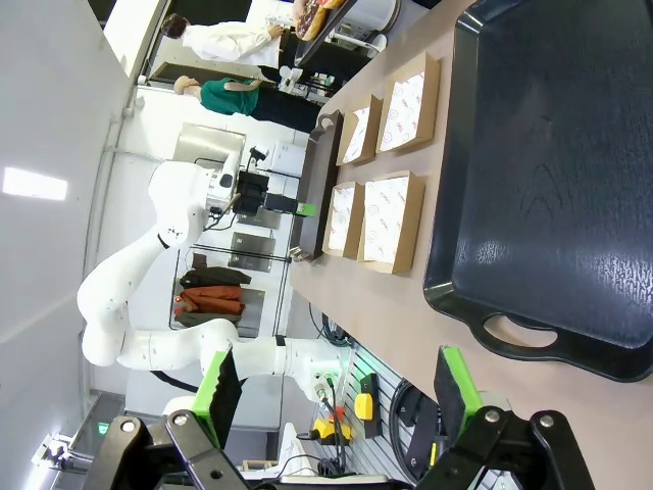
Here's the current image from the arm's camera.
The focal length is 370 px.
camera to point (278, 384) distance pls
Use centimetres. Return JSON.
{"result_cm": 430.9}

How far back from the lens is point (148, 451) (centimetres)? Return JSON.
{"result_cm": 8.0}

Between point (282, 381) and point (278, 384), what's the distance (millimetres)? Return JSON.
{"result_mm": 64}

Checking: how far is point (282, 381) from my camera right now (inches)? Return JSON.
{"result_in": 170.1}

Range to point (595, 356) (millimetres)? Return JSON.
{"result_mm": 204}

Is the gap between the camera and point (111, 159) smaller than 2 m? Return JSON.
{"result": false}

